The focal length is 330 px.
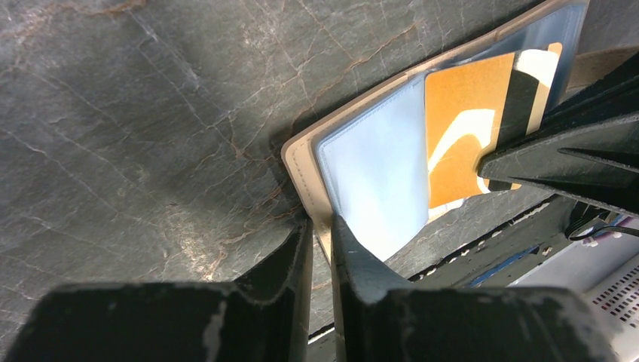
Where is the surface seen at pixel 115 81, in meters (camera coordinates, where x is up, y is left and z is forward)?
(0.027, 0.056, 0.086)

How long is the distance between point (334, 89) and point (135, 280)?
0.344ft

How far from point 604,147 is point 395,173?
0.093 metres

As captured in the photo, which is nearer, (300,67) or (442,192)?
(300,67)

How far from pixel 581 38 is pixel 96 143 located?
225 mm

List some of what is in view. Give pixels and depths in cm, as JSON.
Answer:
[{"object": "orange card", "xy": [462, 124], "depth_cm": 15.1}, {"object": "wallet", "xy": [377, 177], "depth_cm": 14.6}]

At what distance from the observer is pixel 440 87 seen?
0.136 metres

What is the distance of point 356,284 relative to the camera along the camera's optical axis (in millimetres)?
74

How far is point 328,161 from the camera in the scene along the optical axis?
12.7cm

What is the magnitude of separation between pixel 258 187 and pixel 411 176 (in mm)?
76

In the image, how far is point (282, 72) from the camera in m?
0.106

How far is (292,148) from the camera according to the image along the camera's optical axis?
4.74 inches

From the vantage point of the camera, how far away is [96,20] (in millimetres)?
77

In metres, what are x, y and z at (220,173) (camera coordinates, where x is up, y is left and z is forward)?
(0.003, 0.037, 0.116)

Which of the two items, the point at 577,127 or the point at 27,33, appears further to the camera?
the point at 577,127

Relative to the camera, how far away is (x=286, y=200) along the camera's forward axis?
138 millimetres

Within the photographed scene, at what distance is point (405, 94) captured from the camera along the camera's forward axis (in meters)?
0.130

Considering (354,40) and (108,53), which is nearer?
(108,53)
